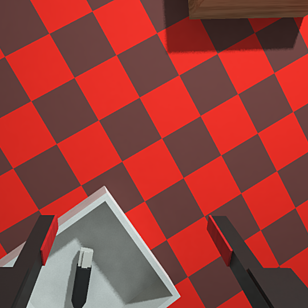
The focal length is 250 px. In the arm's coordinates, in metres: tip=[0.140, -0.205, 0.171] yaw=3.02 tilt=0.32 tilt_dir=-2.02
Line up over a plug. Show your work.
Plug: at (82, 277)
Where the gripper would land: (118, 194)
Gap right in the picture: about -0.033 m
Gap up in the picture: about -0.071 m
Picture right, in the arm's axes = (cos(yaw), sin(yaw)) = (cos(3.02), sin(3.02)) = (-0.993, 0.121)
Picture up, in the arm's axes = (-sin(yaw), cos(yaw)) = (-0.121, -0.993)
Move = gap right * picture right + gap up * picture up = -0.033 * (-0.993, 0.121) + (-0.071) * (-0.121, -0.993) = (0.041, 0.067) m
Target = tip + move = (0.140, -0.205) + (0.041, 0.067) = (0.181, -0.138) m
Distance to move = sqrt(0.041^2 + 0.067^2) = 0.079 m
Lined up to begin with (within 0.02 m)? 0.079 >= 0.02, so no
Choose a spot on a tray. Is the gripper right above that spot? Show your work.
Tray: at (110, 262)
Where the gripper would land: (118, 194)
Gap right in the picture: about -0.007 m
Gap up in the picture: about -0.064 m
Picture right, in the arm's axes = (cos(yaw), sin(yaw)) = (cos(3.02), sin(3.02)) = (-0.993, 0.121)
Picture up, in the arm's axes = (-sin(yaw), cos(yaw)) = (-0.121, -0.993)
Move = gap right * picture right + gap up * picture up = -0.007 * (-0.993, 0.121) + (-0.064) * (-0.121, -0.993) = (0.015, 0.063) m
Target = tip + move = (0.140, -0.205) + (0.015, 0.063) = (0.155, -0.142) m
Distance to move = sqrt(0.015^2 + 0.063^2) = 0.065 m
Lined up (within 0.02 m)? 0.065 >= 0.02, so no
